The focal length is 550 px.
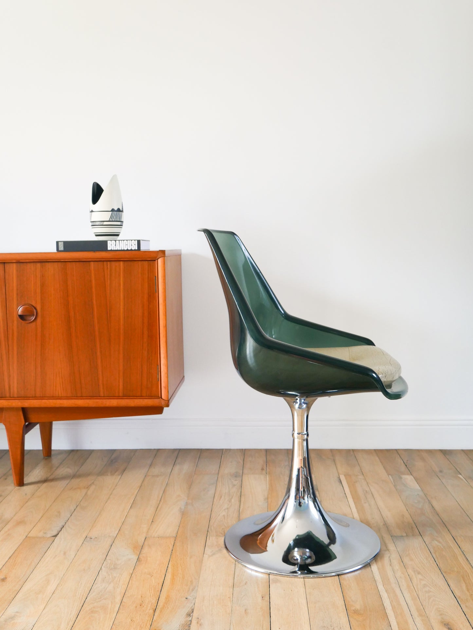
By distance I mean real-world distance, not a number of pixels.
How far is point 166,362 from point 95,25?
1.41 metres

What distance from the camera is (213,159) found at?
2.26 meters

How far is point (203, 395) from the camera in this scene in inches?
93.1

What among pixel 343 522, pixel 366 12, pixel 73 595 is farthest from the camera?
pixel 366 12

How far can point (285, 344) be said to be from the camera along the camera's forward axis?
4.47 feet

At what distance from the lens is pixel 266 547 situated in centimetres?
149

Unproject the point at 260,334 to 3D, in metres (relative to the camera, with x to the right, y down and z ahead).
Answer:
(0.06, 0.05, 1.37)

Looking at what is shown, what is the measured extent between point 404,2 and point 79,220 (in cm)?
155

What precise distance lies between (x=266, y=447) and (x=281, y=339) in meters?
0.70

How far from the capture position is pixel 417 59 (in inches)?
85.6

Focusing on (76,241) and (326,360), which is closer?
(326,360)

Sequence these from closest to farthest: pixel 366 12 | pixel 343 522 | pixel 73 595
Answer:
pixel 73 595 → pixel 343 522 → pixel 366 12

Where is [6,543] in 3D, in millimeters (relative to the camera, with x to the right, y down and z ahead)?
(-655, 651, 1580)

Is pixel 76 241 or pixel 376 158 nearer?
pixel 76 241

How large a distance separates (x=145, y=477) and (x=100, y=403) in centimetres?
35

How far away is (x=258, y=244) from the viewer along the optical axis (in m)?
2.29

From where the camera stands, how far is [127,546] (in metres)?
1.55

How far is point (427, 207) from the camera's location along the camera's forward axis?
2.24 m

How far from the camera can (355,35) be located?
7.11ft

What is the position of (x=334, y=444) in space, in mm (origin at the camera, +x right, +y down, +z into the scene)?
(415, 546, 2342)

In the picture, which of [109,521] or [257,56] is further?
[257,56]

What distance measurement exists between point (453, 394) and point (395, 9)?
1554 millimetres

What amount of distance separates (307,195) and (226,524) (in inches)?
51.2
